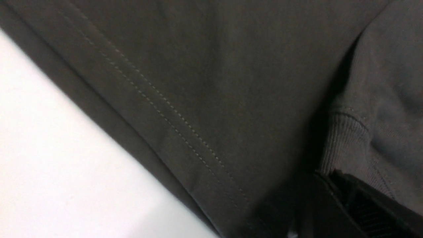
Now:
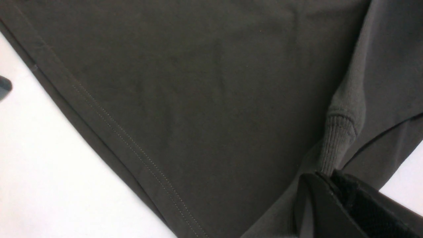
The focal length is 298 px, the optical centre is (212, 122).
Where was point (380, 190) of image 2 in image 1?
out of view
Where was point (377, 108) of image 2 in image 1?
out of view
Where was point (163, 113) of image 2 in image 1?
[205, 20]
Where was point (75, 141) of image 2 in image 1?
[27, 76]
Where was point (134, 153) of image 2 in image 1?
[152, 103]
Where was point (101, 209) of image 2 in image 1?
[96, 207]
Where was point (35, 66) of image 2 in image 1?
out of view
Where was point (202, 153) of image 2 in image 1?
[281, 105]
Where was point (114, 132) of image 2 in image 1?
[106, 58]
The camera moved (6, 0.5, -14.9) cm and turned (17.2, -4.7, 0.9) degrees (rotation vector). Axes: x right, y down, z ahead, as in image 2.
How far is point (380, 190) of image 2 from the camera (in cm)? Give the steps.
Same point in image 1: out of view, so can't triangulate
Depth ≈ 28.8 cm
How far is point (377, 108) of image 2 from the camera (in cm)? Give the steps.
Same point in image 1: out of view, so can't triangulate
Depth ≈ 29.0 cm
